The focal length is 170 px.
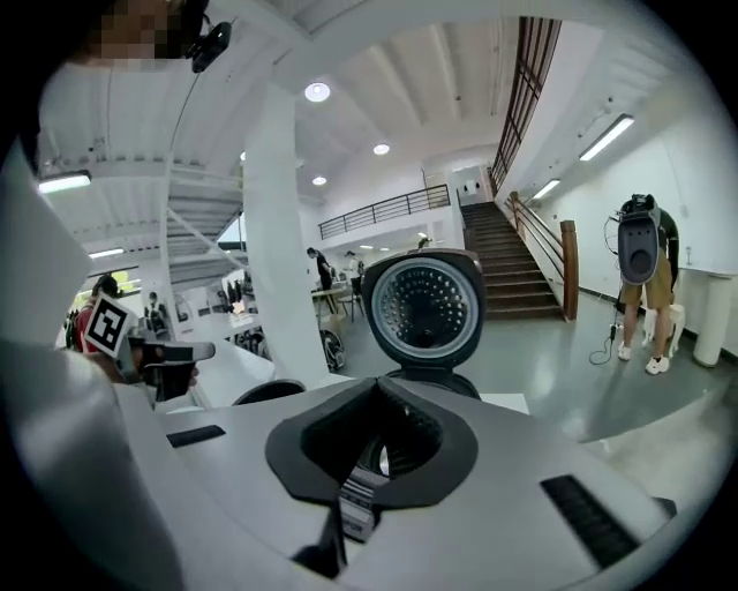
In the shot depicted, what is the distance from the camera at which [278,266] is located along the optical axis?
32.48 inches

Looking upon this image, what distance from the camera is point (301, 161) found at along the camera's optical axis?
4786 millimetres

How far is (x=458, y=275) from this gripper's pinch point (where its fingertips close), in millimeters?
270

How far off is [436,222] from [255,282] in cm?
554.8

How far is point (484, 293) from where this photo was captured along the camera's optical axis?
0.968 ft

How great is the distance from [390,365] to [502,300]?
76.22 inches

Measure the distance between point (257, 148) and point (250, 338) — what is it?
75.76 inches

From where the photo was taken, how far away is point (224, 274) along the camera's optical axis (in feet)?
4.408

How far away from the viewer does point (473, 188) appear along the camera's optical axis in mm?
4735

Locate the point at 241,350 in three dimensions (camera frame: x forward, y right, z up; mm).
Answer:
(1516, -1454, -609)

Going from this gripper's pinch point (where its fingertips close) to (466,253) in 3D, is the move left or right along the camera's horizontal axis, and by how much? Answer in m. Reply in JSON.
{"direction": "right", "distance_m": 0.166}

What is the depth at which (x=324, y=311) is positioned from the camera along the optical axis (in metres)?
3.388

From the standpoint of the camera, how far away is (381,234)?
608.0 centimetres

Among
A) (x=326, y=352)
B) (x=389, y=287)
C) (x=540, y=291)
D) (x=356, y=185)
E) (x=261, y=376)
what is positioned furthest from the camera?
(x=356, y=185)

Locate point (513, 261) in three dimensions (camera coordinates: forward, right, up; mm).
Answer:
(2764, 2548, 596)

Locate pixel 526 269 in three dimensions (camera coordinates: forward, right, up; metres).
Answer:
(2.540, 2.645, 0.421)

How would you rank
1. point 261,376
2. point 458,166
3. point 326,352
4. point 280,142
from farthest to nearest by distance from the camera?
point 458,166 > point 326,352 > point 261,376 > point 280,142

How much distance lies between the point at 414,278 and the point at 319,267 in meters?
3.230

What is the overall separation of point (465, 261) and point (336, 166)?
7358mm

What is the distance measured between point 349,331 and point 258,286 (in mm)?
2232

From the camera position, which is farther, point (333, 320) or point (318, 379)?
point (333, 320)

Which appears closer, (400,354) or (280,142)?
(400,354)

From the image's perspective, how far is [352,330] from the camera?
2.964 meters

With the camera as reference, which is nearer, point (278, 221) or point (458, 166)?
point (278, 221)

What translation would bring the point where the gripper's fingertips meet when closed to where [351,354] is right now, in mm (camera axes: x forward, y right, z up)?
(2008, -339, -732)

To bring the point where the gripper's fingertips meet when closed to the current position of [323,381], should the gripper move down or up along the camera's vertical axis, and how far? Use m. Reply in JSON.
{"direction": "down", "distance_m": 0.347}

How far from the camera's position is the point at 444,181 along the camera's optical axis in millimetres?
4969
